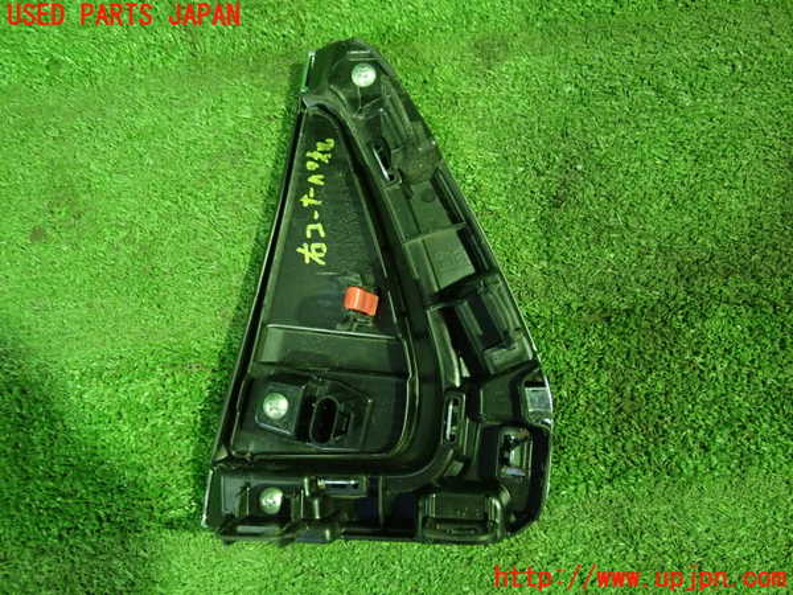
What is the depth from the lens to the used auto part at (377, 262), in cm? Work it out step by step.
Edges: (356, 39), (239, 539)
True size parallel to the image plane ≈ 33.8 cm
Apparent size = √((356 − 239)² + (539 − 39)²) = 514 px
Focal length ≈ 690 px
Depth = focal length × true size / apparent size = 690 × 33.8 / 514 = 45.4 cm
